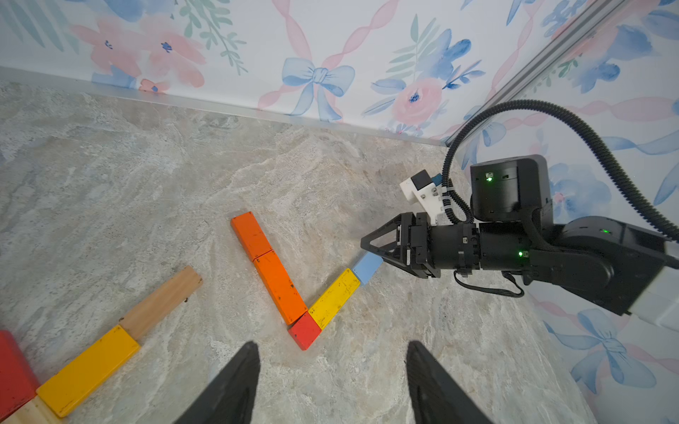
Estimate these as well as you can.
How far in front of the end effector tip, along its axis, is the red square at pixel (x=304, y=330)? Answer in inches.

5.6 in ahead.

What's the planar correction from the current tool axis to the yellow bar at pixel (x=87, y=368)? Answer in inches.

Move 8.4 in left and 4.5 in down.

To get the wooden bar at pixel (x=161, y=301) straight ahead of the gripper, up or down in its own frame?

You'd move down.

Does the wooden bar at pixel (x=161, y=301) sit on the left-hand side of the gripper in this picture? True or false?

True

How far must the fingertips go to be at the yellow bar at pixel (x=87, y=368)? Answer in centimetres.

It measures 24.9 cm.

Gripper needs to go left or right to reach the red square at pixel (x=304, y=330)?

From what I can see, left.

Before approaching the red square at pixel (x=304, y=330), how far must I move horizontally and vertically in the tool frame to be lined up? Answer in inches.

It's 1.5 in left and 6.5 in down.

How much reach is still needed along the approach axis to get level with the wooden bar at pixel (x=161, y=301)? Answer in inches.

4.7 in along the approach axis.

